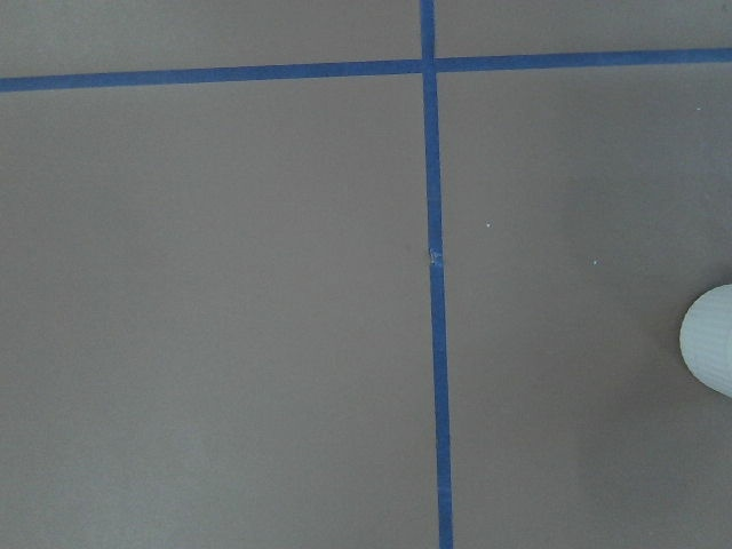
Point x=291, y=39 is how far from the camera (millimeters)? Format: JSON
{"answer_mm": 373}

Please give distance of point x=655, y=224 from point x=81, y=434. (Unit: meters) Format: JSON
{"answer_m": 0.436}

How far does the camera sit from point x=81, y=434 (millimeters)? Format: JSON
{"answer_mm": 387}

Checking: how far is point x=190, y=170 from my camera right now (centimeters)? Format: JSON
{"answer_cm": 37.8}

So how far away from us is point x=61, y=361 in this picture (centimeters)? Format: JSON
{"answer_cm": 38.6}

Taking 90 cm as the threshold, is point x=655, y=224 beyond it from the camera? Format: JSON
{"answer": false}

